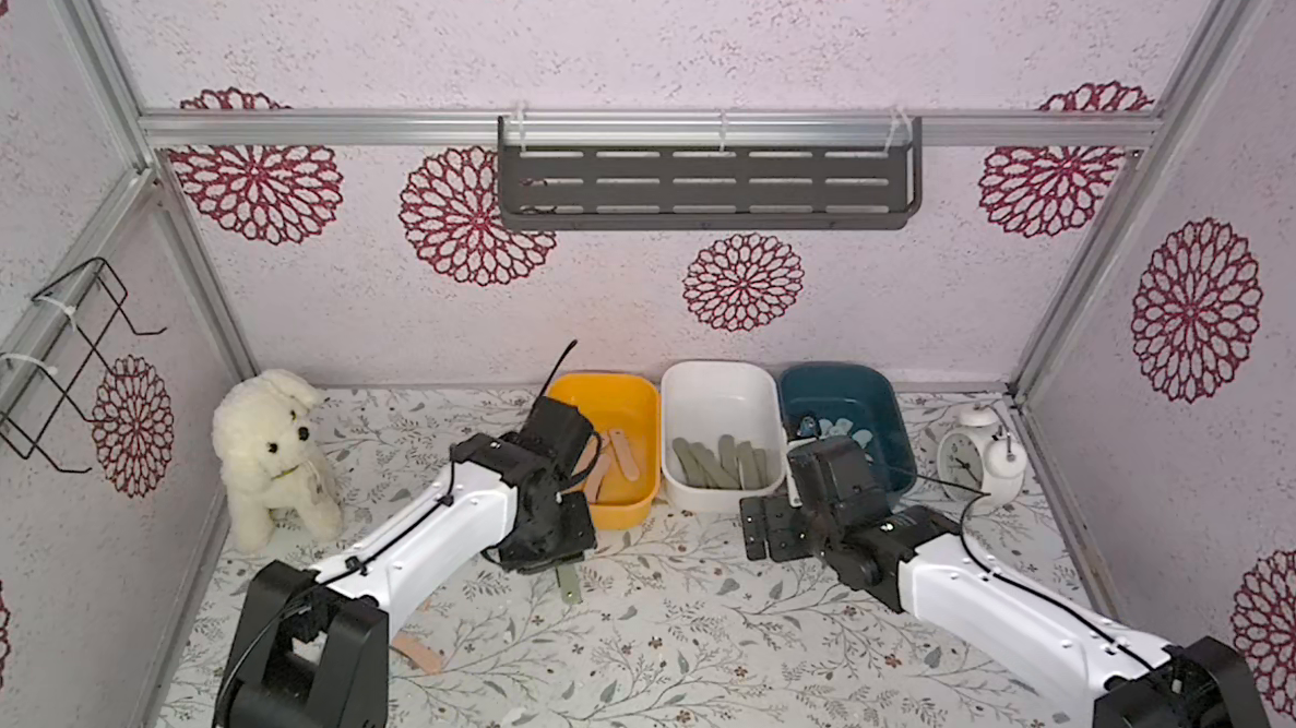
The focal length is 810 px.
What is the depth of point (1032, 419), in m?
1.272
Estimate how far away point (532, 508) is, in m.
0.691
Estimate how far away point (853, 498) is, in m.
0.691
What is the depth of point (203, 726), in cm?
90.8
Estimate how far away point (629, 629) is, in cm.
98.7
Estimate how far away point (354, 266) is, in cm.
110.8
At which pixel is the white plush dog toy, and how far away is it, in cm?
(274, 476), 96.3 cm
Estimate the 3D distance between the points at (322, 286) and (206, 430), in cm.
31.0
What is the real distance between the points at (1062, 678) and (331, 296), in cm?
99.9
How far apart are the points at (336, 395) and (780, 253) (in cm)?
68.3
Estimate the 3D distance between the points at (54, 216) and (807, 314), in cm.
93.4
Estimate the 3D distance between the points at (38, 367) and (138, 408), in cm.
22.9
